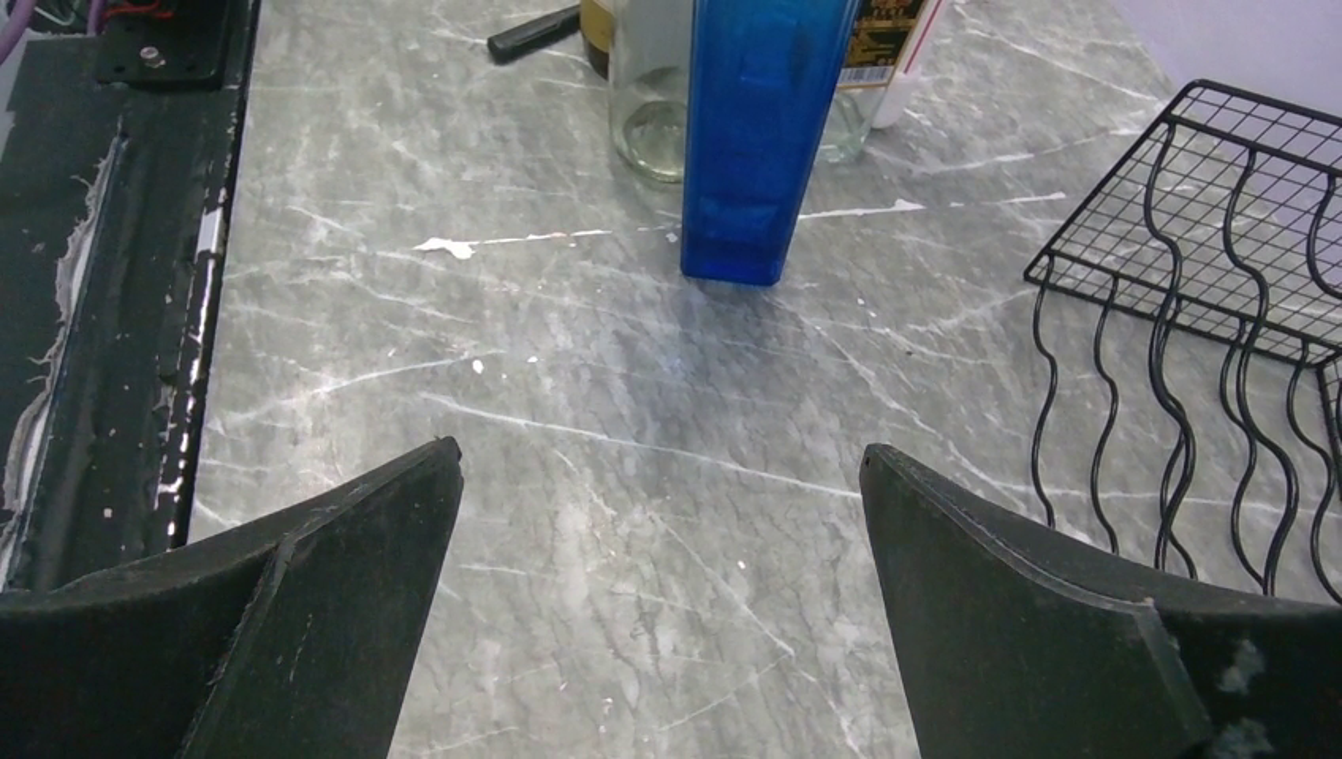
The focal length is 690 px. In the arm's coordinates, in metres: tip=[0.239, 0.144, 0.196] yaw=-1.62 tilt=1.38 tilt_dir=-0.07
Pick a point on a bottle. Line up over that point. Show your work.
Bottle: at (771, 43)
Where the gripper would land: (622, 617)
Gap right in the picture ~ 0.044 m
Gap up in the picture ~ 0.195 m
Picture right, in the arm's axes = (cos(yaw), sin(yaw)) = (cos(-1.62), sin(-1.62)) = (-0.049, -0.999)
Picture up, in the arm's axes = (-sin(yaw), cos(yaw)) = (0.999, -0.049)
Move = gap right * picture right + gap up * picture up = 0.044 * (-0.049, -0.999) + 0.195 * (0.999, -0.049) = (0.193, -0.054) m
Target = tip + move = (0.239, 0.144) + (0.193, -0.054) = (0.432, 0.090) m
Length of the move = sqrt(0.193**2 + (-0.054)**2) = 0.200 m
Already lined up (within 0.02 m)? 0.200 >= 0.02, so no
